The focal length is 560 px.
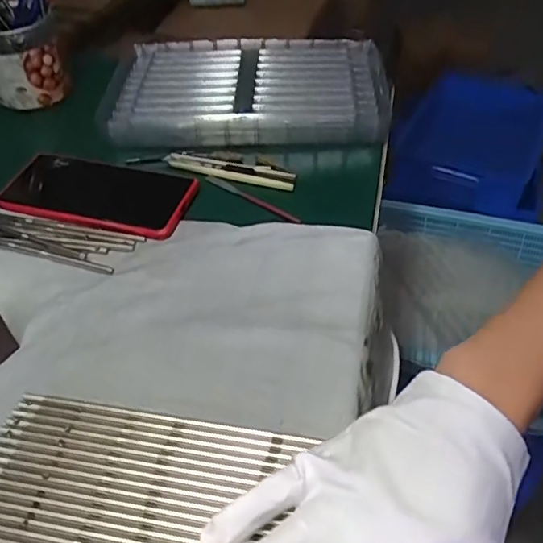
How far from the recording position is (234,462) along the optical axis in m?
0.324

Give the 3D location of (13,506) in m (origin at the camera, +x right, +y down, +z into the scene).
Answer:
(-0.143, 0.130, 0.310)

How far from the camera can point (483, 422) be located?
0.877 feet

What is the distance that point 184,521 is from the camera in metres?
0.300

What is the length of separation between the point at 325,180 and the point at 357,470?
1.094ft

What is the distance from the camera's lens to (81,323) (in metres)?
0.398

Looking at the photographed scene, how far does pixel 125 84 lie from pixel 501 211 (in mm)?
1090

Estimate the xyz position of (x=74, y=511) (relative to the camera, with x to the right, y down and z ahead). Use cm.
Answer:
(-10.8, 13.1, 30.7)

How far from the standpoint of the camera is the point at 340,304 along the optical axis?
40.3 centimetres

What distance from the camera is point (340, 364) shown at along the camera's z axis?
1.211 ft

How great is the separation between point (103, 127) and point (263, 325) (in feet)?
0.890

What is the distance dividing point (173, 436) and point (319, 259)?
17.2 centimetres

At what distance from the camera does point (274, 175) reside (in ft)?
1.665

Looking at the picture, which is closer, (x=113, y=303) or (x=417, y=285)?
(x=113, y=303)

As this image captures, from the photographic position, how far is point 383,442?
278mm

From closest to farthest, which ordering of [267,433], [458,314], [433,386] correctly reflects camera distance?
[433,386] < [267,433] < [458,314]

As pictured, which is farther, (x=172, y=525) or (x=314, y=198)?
(x=314, y=198)

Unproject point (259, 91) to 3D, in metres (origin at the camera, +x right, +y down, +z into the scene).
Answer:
(-0.013, -0.181, 0.562)

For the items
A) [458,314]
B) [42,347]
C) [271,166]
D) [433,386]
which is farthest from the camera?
[458,314]

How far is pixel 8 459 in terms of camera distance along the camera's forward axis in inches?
12.96

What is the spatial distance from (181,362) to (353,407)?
116mm

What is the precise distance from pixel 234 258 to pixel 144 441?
0.157 metres
